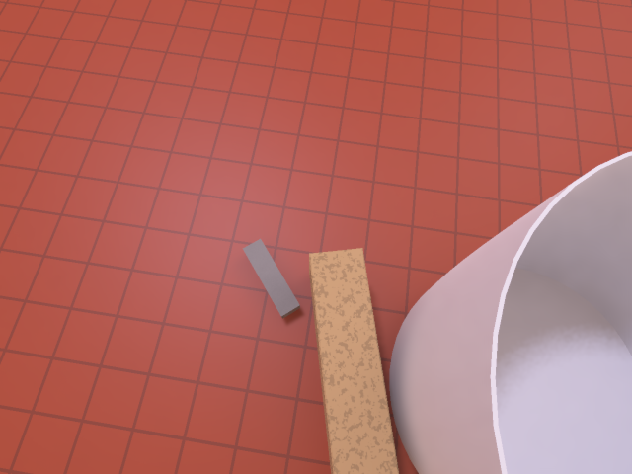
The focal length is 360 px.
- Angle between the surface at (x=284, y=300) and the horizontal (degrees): 0
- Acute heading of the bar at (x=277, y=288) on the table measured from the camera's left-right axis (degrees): 59
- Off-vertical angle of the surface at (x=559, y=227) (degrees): 1
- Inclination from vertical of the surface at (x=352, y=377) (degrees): 90
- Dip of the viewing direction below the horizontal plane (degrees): 71
